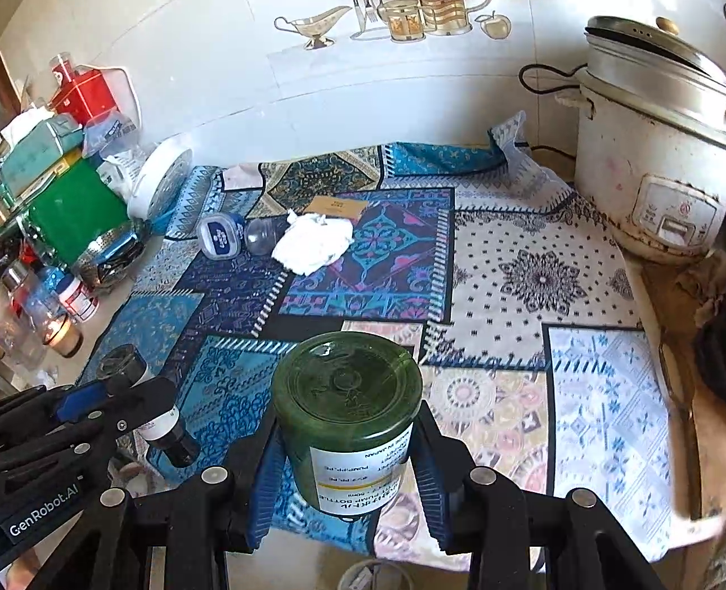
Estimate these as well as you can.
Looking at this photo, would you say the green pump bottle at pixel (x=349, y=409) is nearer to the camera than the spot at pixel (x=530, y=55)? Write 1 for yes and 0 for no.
1
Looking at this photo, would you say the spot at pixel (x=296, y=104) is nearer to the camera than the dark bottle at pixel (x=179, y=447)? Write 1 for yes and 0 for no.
0
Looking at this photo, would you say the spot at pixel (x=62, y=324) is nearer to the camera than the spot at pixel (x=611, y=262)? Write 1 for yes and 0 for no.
0
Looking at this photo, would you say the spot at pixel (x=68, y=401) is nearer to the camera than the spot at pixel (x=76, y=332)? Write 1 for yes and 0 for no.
1
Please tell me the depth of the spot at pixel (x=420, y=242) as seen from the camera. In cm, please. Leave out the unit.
43.8
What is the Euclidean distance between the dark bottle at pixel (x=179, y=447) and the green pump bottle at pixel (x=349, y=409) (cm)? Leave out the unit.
12.6
